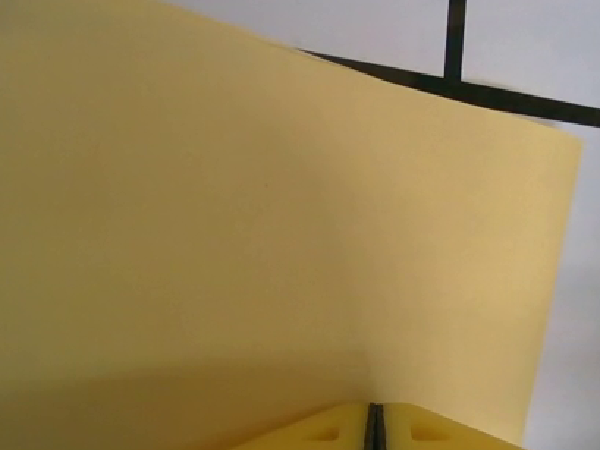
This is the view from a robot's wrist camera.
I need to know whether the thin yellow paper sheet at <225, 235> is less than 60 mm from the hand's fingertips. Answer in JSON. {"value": true}
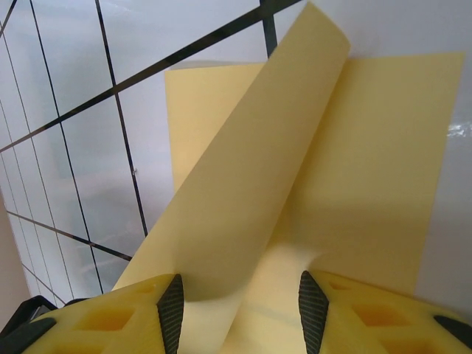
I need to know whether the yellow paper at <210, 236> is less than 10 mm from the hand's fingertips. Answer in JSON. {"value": false}
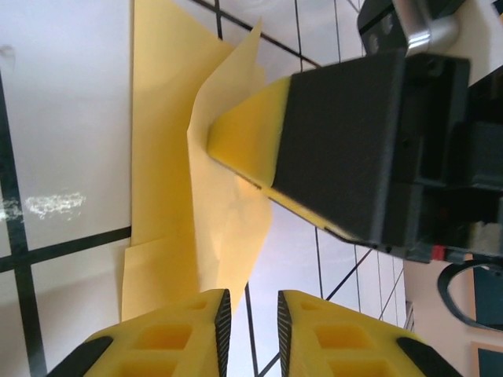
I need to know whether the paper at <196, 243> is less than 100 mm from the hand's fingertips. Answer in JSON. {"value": true}
